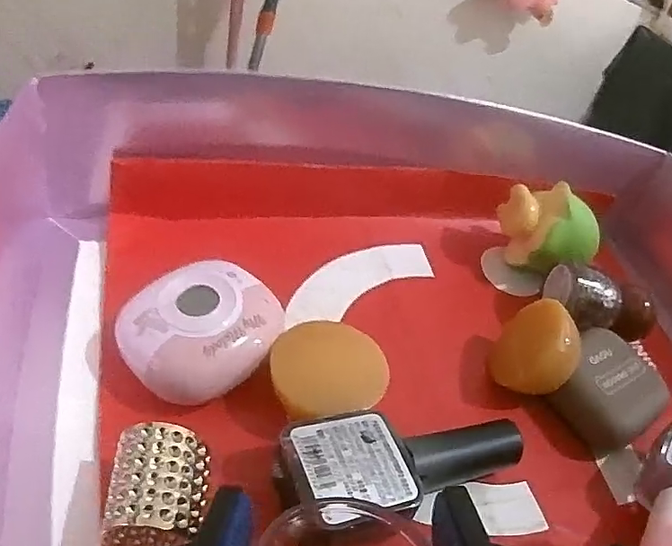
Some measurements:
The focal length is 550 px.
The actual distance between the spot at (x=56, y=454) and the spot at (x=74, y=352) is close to 4.0 centimeters.
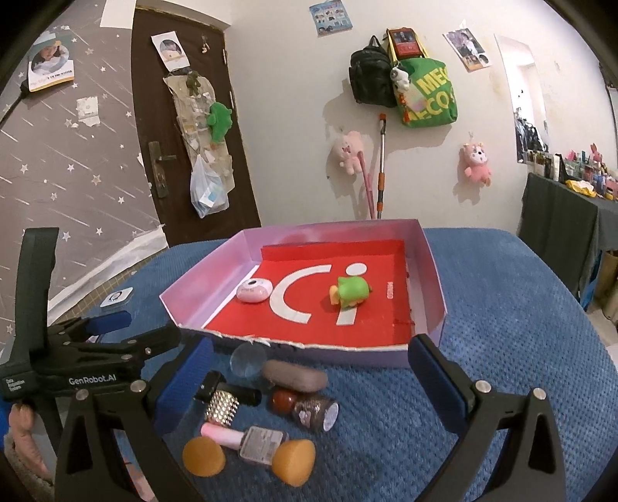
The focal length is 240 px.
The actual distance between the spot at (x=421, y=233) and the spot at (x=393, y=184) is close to 111.8 centimeters.
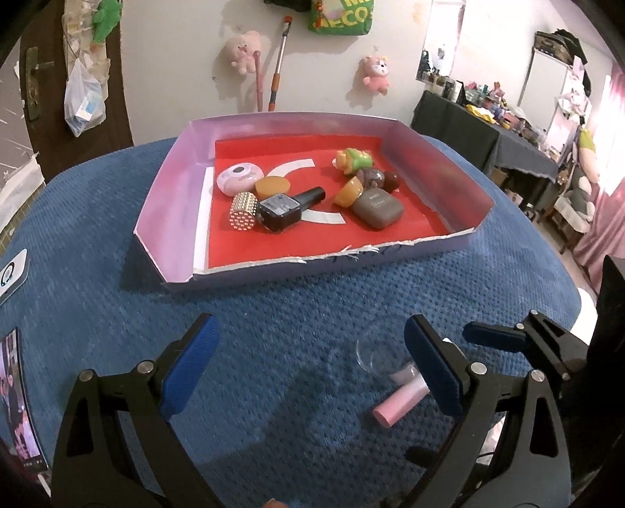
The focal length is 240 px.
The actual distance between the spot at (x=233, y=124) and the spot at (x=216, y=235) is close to 16.8 centimeters.
